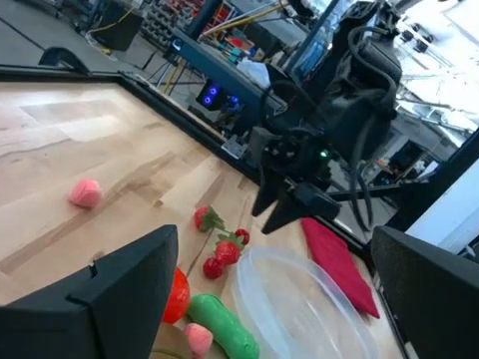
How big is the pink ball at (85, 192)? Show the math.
Actual size ≈ 3.1 cm
Opposite edges: (85, 179), (85, 206)
Size in pixels = 206 − 179 = 27 px
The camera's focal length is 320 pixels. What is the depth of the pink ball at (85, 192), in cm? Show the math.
Depth = focal length × actual size / size in pixels = 320 × 3.1 / 27 = 36.7 cm
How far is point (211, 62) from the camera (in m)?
1.159
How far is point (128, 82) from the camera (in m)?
0.811
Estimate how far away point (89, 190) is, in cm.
37.2
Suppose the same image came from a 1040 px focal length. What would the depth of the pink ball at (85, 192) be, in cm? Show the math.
Depth = focal length × actual size / size in pixels = 1040 × 3.1 / 27 = 119.4 cm
